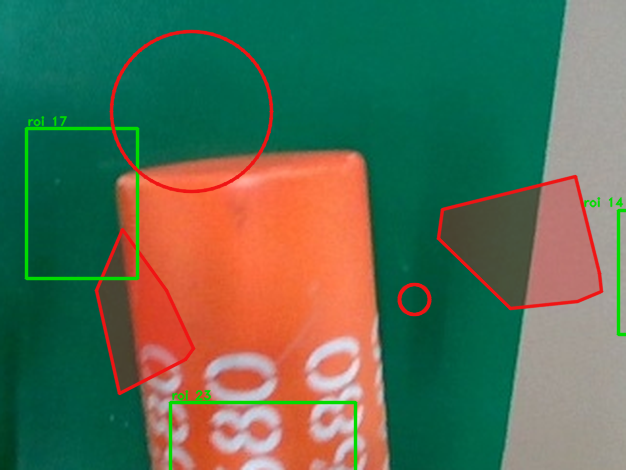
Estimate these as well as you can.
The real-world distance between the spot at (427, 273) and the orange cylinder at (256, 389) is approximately 6.6 centimetres.
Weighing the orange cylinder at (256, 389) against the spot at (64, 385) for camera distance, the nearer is the orange cylinder at (256, 389).
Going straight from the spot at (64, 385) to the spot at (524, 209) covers 11.0 centimetres.
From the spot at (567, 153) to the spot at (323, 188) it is 16.7 centimetres.
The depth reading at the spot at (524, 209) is 17.6 centimetres.
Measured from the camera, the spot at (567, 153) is 26.2 centimetres away.
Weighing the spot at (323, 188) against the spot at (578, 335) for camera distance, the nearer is the spot at (323, 188).
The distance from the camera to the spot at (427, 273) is 17.3 centimetres.
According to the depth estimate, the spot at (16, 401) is 15.2 centimetres from the camera.
